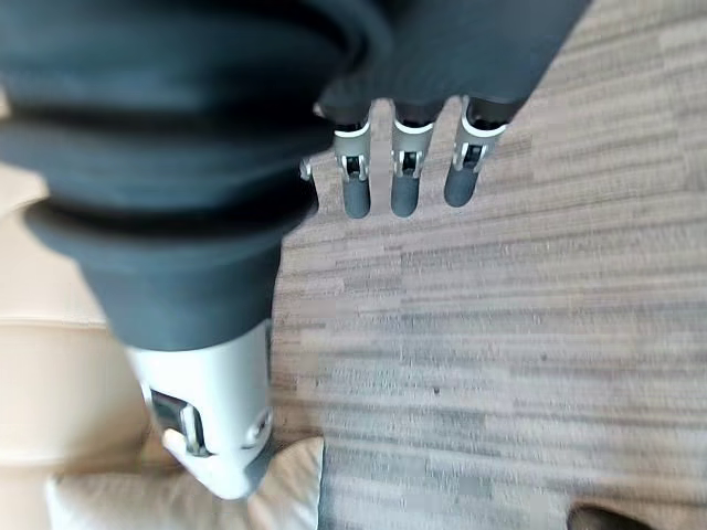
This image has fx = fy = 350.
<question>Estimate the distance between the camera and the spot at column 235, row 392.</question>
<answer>7.9 cm.</answer>
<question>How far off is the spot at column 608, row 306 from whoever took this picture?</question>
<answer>55.9 cm.</answer>
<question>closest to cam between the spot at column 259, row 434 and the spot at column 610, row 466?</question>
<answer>The spot at column 259, row 434.</answer>
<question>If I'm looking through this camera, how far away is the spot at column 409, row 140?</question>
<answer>13.8 cm.</answer>
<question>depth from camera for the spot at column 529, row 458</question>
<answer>54.3 cm.</answer>
